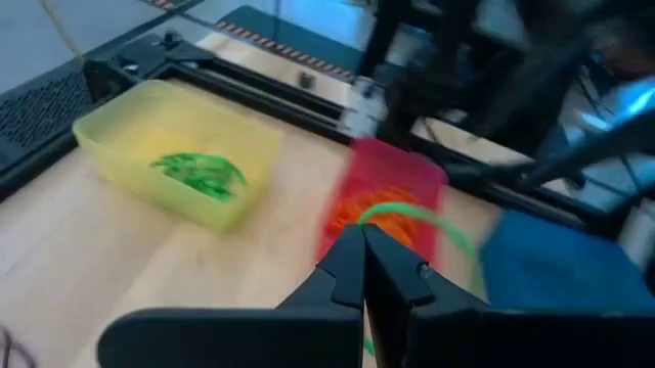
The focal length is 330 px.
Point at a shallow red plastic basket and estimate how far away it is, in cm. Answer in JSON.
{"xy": [383, 168], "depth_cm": 45.9}
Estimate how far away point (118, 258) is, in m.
0.323
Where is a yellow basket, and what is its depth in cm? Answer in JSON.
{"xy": [158, 122], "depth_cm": 44.2}
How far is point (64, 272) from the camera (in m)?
0.302
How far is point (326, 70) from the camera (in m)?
2.409
